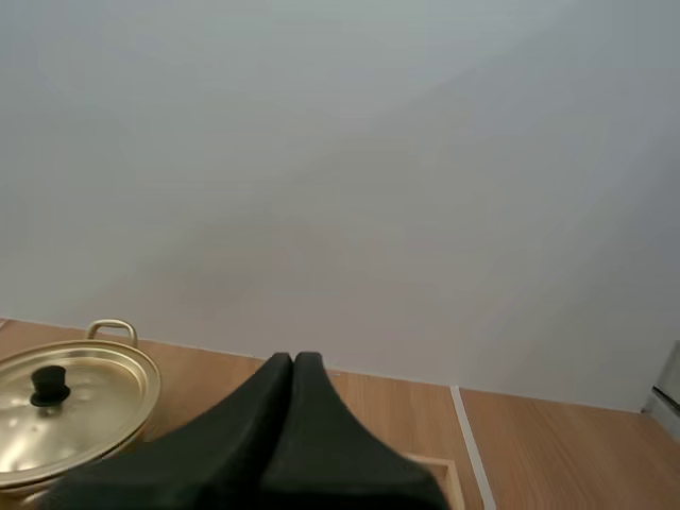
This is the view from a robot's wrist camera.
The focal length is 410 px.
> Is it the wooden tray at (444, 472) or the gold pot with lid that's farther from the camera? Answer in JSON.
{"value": "wooden tray"}
